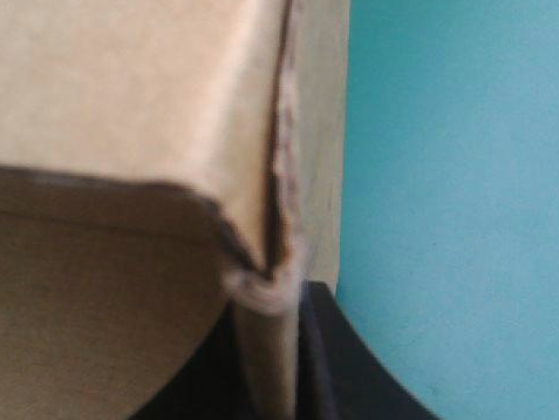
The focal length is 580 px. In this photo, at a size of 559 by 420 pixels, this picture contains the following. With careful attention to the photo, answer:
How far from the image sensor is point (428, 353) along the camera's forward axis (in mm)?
249

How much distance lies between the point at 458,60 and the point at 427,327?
139 millimetres

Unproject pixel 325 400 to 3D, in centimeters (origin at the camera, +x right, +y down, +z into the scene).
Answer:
(0.6, 2.5, 7.9)

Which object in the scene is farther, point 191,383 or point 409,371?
point 409,371

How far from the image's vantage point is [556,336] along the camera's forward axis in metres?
0.243

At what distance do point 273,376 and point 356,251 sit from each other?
0.609ft

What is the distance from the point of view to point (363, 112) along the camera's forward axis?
296 millimetres

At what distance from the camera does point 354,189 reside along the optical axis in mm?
281

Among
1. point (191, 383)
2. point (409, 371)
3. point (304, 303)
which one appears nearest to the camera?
point (191, 383)

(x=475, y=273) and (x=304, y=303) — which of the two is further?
(x=475, y=273)

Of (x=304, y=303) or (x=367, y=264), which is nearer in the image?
(x=304, y=303)

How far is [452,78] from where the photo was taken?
294 millimetres

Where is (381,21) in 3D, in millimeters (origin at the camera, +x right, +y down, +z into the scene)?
(56, -104, 316)

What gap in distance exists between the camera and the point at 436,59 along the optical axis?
0.300 meters

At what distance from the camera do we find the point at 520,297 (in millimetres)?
251

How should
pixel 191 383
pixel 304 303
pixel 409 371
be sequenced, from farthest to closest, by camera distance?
pixel 409 371
pixel 304 303
pixel 191 383

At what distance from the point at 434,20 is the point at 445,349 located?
0.564ft

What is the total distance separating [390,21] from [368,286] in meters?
0.149

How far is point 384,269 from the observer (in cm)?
26.5

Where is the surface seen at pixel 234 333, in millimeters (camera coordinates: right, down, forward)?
(-7, 20, 96)

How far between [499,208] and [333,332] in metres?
0.193

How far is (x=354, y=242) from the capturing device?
0.892ft

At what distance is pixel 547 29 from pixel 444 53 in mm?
52
